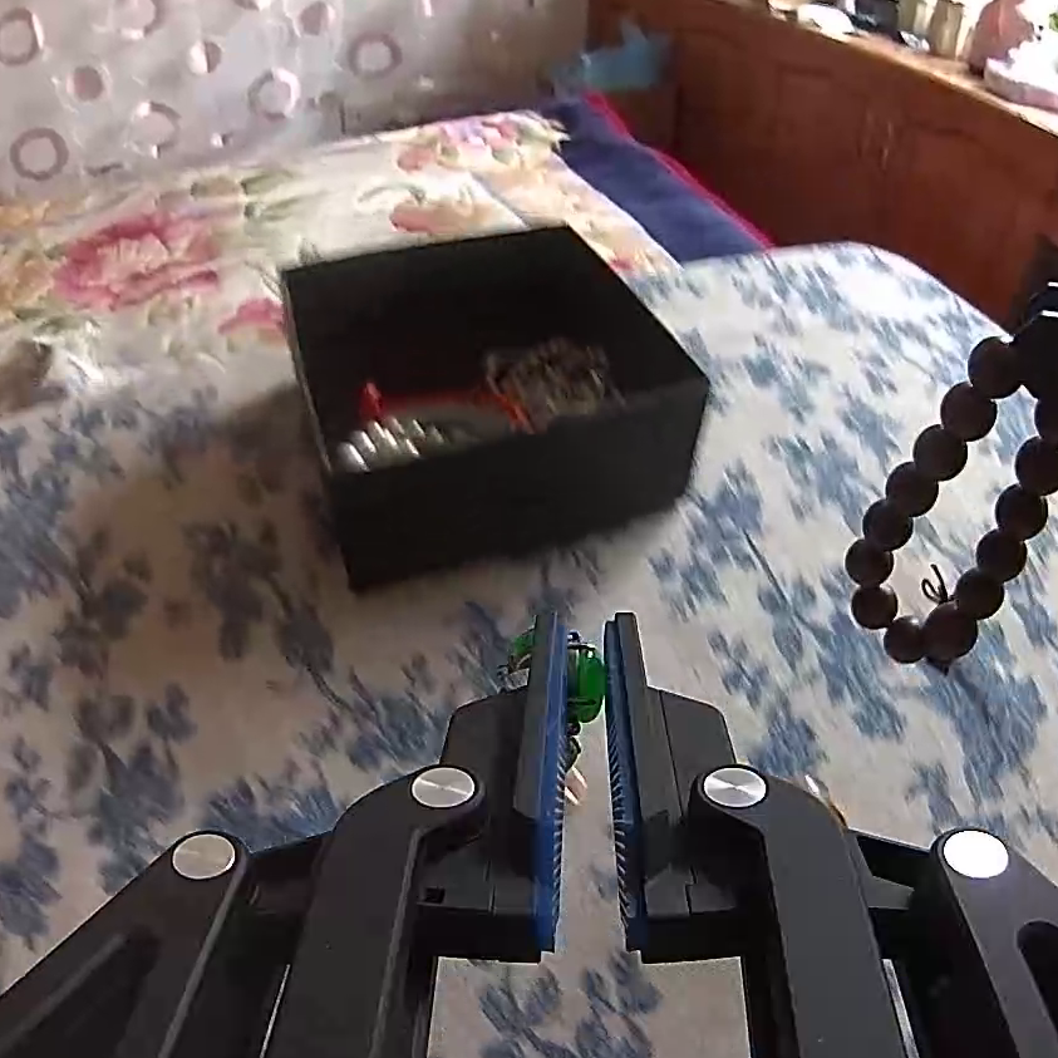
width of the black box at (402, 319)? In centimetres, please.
About 14.2 cm.
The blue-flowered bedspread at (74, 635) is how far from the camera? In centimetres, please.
The depth is 21.5 cm.
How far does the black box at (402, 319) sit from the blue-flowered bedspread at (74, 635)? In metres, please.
About 0.183 m, straight-line.
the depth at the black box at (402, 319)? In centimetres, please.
The camera is 31.6 cm from the black box at (402, 319).
